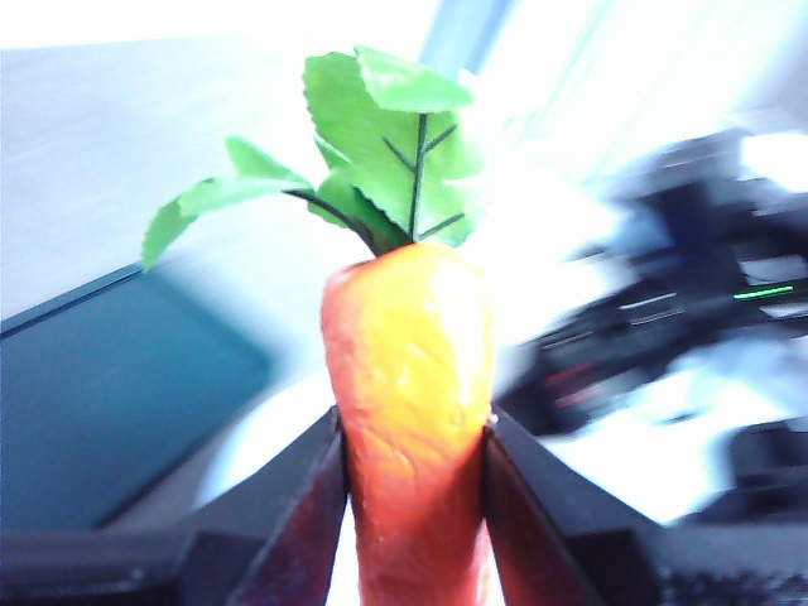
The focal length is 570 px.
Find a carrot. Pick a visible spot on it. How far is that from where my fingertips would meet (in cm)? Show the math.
Where the fingertips would meet: at (413, 419), depth ≈ 13.3 cm
Carrot: at (405, 314), depth ≈ 10.2 cm
Ahead = object depth − fingertip depth = 10.2 − 13.3 = -3.1 cm
Right of the fingertips ≈ -0.1 cm
Down from the fingertips ≈ -2.5 cm
Total distance = √(ahead² + right² + down²) = √((-3.1)² + (-0.1)² + (-2.5)²) = 4.0 cm
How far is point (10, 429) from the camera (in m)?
0.347
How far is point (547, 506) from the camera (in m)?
0.087
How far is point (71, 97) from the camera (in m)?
0.622
